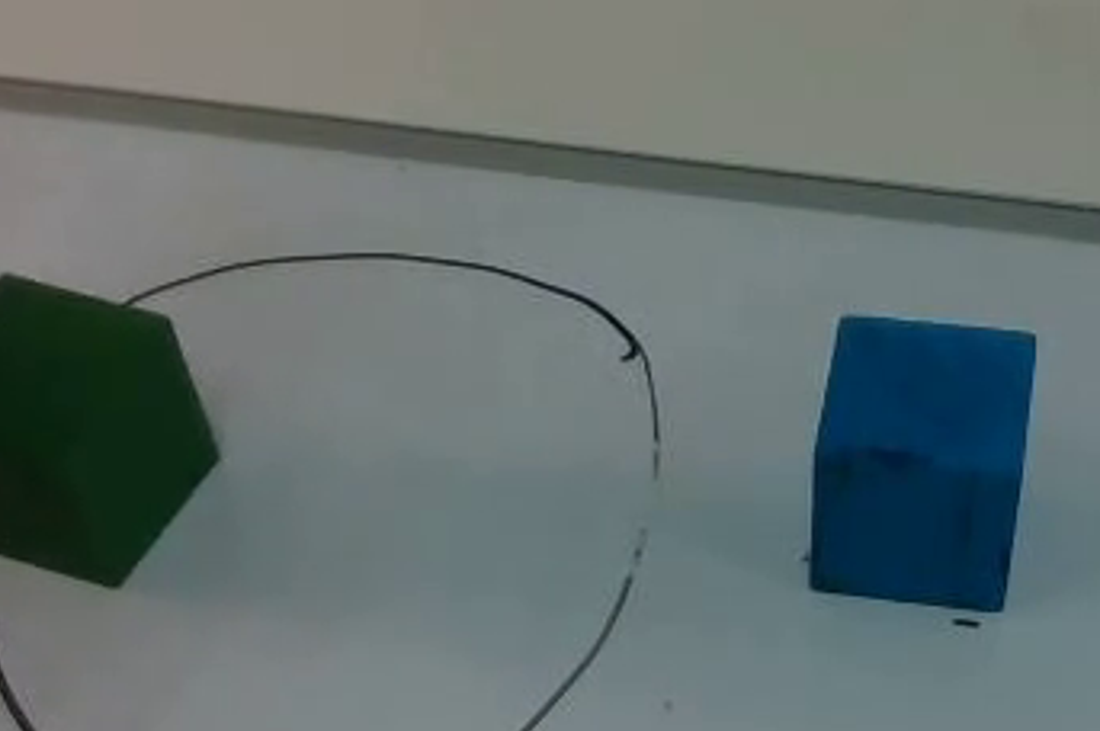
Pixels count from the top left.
How wide is the blue cube at (922, 463), for grasping purposes?
Approximately 4.8 centimetres
Please estimate how far the green cube at (62, 428) lies from the blue cube at (922, 463).
Approximately 20.0 centimetres
How long would the blue cube at (922, 463) be if I held it up to a ruler?
Approximately 6.8 centimetres
